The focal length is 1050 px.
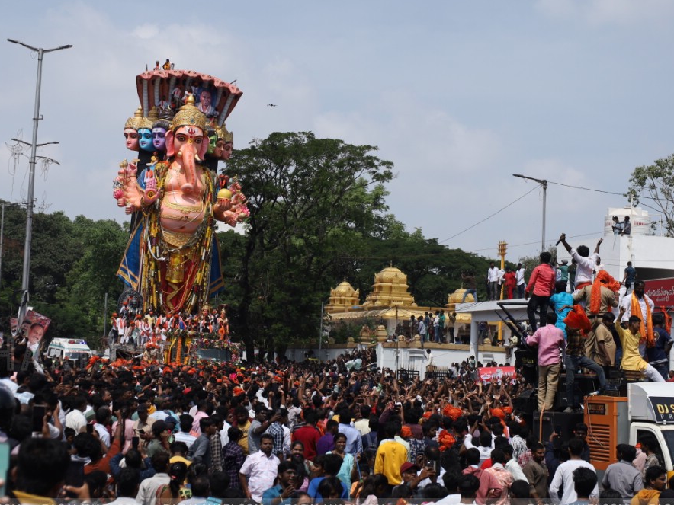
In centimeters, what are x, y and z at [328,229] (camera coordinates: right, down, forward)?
(-41, -107, 4892)

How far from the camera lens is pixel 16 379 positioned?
14606 mm

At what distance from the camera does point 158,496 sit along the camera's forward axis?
7804mm

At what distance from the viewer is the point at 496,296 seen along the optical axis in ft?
134

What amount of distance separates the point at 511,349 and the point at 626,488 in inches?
936

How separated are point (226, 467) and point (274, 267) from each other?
33570 millimetres

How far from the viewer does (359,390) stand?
18251 mm

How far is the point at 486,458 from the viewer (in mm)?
10435

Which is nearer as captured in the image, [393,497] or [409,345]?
[393,497]

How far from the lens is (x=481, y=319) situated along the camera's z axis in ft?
135

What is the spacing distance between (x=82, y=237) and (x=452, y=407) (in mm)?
64884

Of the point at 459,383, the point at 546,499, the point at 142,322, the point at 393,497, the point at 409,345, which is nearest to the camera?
the point at 393,497

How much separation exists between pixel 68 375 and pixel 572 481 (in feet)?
41.2

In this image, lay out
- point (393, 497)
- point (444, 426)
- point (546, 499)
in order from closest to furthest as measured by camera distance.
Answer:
point (393, 497), point (546, 499), point (444, 426)

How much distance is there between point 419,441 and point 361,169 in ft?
113

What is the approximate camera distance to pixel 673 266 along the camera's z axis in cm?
4110

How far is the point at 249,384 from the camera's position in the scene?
17.9m

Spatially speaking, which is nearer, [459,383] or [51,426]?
[51,426]

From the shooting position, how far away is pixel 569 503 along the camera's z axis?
8.30 metres

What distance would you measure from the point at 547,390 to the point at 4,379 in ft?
22.4

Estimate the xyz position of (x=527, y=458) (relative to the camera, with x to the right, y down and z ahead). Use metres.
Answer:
(1.82, 1.96, 10.16)

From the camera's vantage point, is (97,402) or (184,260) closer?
(97,402)

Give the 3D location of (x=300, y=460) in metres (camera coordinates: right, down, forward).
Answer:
(-0.29, 1.66, 8.41)
